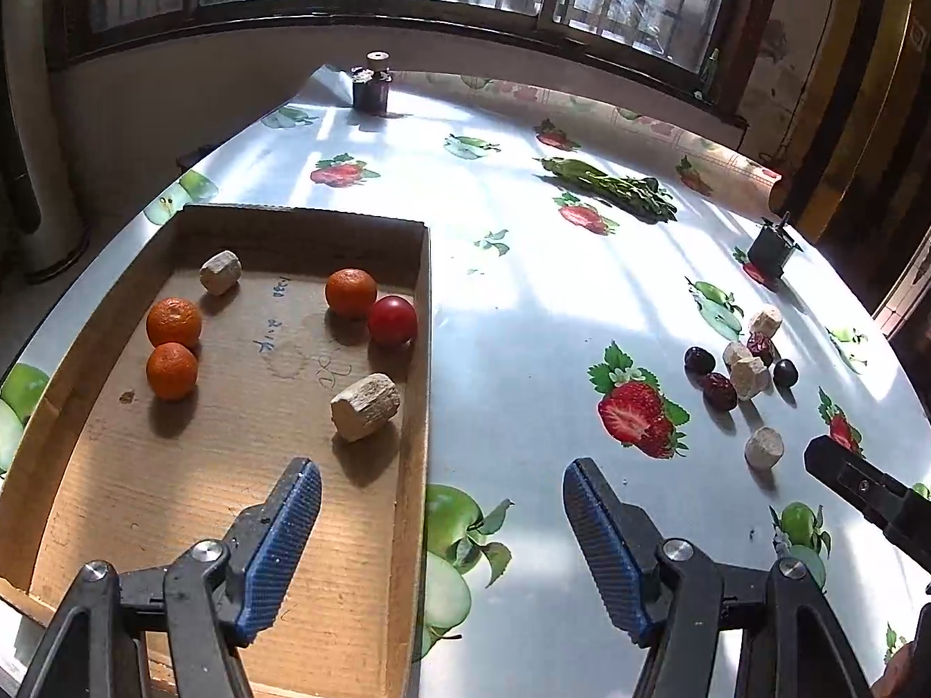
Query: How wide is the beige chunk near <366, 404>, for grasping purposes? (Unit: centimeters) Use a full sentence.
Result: The physical width of the beige chunk near <366, 404> comes out to 2.5 cm.
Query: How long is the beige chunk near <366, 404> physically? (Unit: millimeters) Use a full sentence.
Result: Judging from the image, the beige chunk near <366, 404> is about 36 mm long.
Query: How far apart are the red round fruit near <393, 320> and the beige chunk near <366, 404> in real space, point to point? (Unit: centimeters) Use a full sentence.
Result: The segment joining the red round fruit near <393, 320> and the beige chunk near <366, 404> has a length of 6.5 cm.
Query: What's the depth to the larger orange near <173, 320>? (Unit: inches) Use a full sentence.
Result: In camera coordinates, the larger orange near <173, 320> has a depth of 8.4 in.
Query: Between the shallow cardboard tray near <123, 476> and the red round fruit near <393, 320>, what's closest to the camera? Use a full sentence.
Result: Of the red round fruit near <393, 320> and the shallow cardboard tray near <123, 476>, the one nearer the lens is the shallow cardboard tray.
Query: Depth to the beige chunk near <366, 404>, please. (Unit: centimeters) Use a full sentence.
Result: The estimated depth of the beige chunk near <366, 404> from the camera is 20.0 cm.
